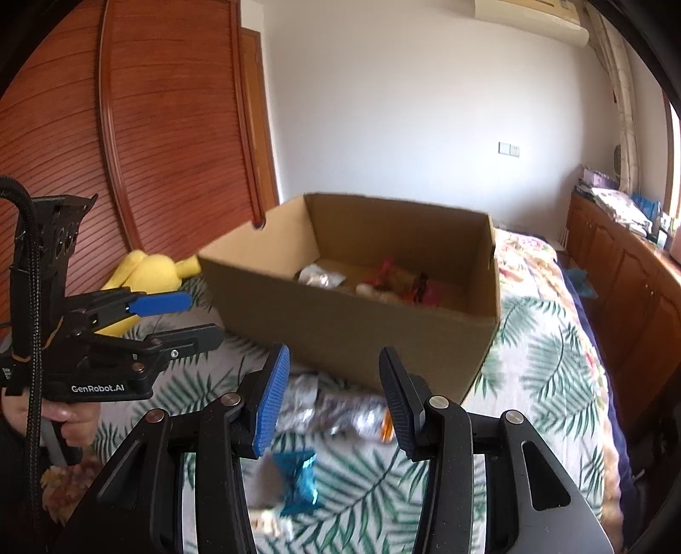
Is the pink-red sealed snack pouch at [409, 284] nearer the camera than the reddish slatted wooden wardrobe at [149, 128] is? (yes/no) yes
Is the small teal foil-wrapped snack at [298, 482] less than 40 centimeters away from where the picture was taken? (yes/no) yes
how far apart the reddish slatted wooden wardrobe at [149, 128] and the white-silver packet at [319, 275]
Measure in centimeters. 85.4 centimeters
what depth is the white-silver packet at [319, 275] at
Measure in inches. 16.2 inches
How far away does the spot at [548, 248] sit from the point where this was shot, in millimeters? 950 millimeters
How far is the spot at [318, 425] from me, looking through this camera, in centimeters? 21.0 centimeters
